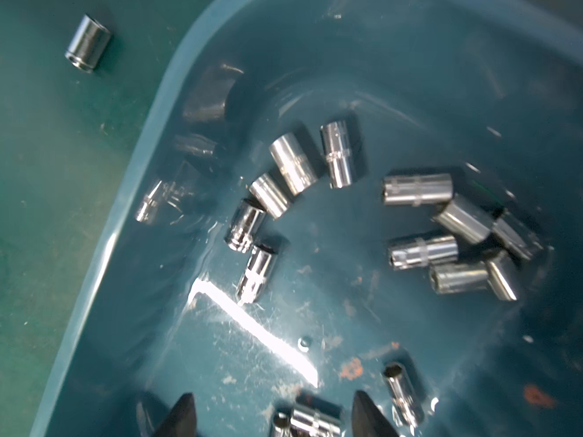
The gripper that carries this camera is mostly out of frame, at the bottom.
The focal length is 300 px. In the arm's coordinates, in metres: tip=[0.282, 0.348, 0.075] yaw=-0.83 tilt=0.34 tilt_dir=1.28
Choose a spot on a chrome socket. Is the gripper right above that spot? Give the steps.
Chrome socket: at (425, 252)
Going straight down, the gripper lands at: (288, 337)
Gap right in the picture: about 0.059 m
Gap up in the picture: about 0.045 m
Picture right, in the arm's axes = (cos(yaw), sin(yaw)) = (cos(-0.83), sin(-0.83)) = (0.675, -0.738)
Picture up, in the arm's axes = (-sin(yaw), cos(yaw)) = (0.738, 0.675)
Move = gap right * picture right + gap up * picture up = 0.059 * (0.675, -0.738) + 0.045 * (0.738, 0.675) = (0.073, -0.013) m
New position = tip + move = (0.282, 0.348) + (0.073, -0.013) = (0.355, 0.335) m
Distance to move = sqrt(0.073^2 + (-0.013)^2) = 0.074 m
Lined up (within 0.02 m)? 0.074 >= 0.02, so no
